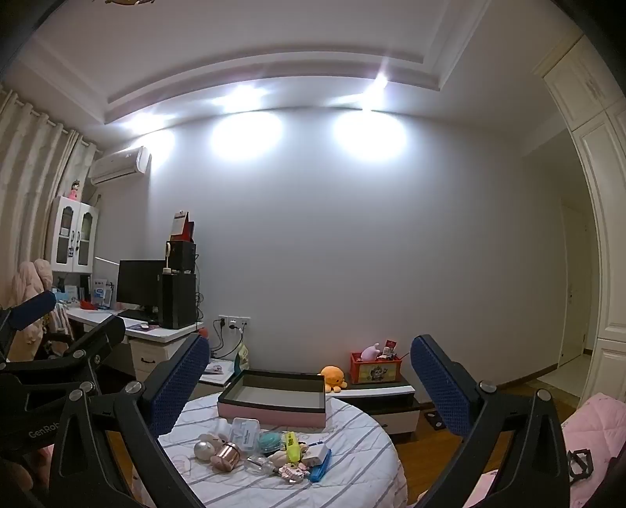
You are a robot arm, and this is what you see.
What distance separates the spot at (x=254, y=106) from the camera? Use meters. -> ~1.75 metres
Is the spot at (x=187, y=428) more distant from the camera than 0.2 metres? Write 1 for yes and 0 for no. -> 1
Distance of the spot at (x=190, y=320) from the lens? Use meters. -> ~1.53 metres
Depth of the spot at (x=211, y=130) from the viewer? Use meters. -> ~1.80 metres
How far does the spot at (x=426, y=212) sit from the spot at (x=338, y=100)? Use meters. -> ~1.20 metres
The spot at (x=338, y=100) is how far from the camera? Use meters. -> ~1.69 metres
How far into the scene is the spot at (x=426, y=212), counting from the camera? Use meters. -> ~1.69 metres
